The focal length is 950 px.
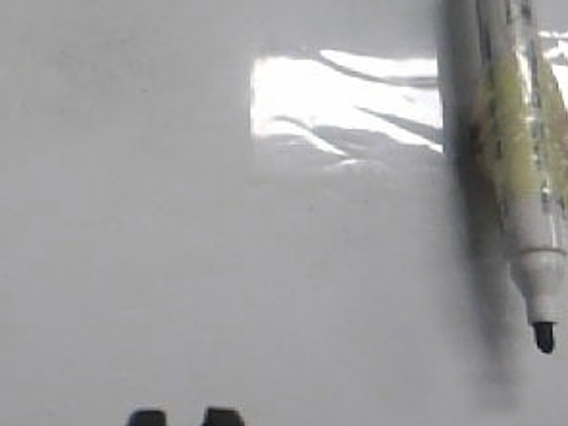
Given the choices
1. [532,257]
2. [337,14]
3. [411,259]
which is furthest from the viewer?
[337,14]

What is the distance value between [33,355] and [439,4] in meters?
0.165

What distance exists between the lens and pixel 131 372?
0.254m

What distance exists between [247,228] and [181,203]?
2.0cm

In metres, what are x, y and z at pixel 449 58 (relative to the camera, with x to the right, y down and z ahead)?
(0.051, -0.048, 0.300)

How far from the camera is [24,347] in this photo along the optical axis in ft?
0.827

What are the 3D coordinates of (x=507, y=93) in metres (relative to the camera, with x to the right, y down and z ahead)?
(0.061, -0.033, 0.269)

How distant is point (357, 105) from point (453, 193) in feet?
0.127

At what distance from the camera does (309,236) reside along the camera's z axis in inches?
10.79

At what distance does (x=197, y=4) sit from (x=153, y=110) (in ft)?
0.129

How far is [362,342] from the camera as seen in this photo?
0.265 m

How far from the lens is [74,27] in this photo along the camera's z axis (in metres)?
0.287

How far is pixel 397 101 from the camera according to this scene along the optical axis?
0.961 ft

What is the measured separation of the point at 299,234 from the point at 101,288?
5.9 centimetres

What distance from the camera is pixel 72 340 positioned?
10.02 inches

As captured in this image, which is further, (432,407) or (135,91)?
(135,91)

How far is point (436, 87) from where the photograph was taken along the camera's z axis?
296 mm

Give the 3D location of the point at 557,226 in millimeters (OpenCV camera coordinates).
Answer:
(71, 3, 258)

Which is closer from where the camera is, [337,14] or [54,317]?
[54,317]

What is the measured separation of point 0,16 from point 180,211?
0.084 metres

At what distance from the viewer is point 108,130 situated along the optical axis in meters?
0.278

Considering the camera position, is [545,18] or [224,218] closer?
[224,218]

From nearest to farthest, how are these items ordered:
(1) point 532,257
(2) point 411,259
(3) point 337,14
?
1. (1) point 532,257
2. (2) point 411,259
3. (3) point 337,14
